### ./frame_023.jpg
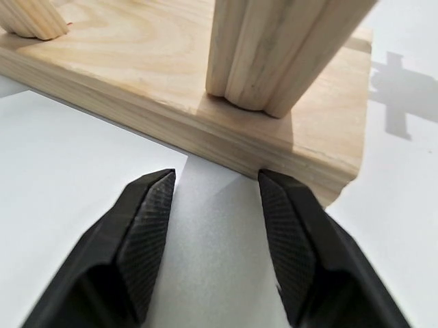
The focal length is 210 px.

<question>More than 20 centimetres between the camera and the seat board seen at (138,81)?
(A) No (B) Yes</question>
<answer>(A) No</answer>
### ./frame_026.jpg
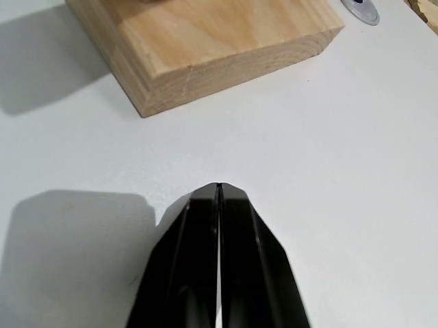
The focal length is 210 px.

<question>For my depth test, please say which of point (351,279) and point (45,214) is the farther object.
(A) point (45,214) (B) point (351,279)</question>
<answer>(B) point (351,279)</answer>
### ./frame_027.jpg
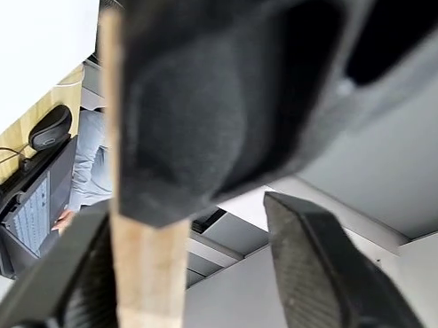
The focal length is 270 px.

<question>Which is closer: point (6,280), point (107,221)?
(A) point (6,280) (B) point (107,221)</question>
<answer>(B) point (107,221)</answer>
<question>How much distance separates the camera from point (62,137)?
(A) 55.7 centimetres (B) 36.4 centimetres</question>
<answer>(A) 55.7 centimetres</answer>
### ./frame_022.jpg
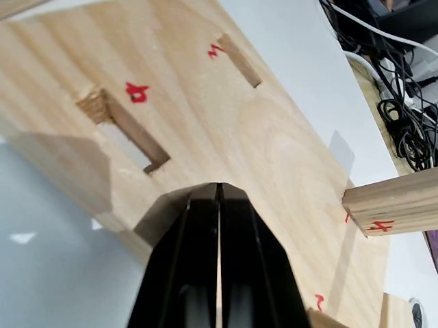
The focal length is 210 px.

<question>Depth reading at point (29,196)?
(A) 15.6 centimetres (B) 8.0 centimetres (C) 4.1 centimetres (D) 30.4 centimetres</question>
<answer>(B) 8.0 centimetres</answer>
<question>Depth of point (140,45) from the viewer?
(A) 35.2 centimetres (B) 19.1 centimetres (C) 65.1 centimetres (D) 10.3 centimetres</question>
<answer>(D) 10.3 centimetres</answer>
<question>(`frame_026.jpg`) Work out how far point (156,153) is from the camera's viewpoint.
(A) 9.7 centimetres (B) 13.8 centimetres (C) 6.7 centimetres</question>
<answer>(A) 9.7 centimetres</answer>
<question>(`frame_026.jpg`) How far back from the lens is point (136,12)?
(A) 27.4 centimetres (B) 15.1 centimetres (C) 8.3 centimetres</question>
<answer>(C) 8.3 centimetres</answer>
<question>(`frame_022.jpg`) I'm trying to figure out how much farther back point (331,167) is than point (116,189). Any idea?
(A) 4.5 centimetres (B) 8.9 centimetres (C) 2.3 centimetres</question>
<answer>(B) 8.9 centimetres</answer>
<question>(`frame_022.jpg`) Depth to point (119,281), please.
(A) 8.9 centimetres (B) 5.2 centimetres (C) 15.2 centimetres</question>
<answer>(A) 8.9 centimetres</answer>
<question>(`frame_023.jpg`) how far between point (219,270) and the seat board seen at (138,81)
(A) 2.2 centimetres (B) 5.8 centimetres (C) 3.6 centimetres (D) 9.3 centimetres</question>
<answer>(D) 9.3 centimetres</answer>
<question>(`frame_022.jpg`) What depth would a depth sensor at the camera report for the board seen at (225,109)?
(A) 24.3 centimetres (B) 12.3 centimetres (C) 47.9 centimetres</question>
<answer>(B) 12.3 centimetres</answer>
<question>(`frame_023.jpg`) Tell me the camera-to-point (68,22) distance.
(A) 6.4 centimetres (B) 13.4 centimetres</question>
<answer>(B) 13.4 centimetres</answer>
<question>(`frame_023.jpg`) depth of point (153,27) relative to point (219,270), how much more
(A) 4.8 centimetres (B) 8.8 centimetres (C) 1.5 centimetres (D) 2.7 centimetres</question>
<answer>(A) 4.8 centimetres</answer>
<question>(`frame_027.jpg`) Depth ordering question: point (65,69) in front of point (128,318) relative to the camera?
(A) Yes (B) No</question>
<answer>(B) No</answer>
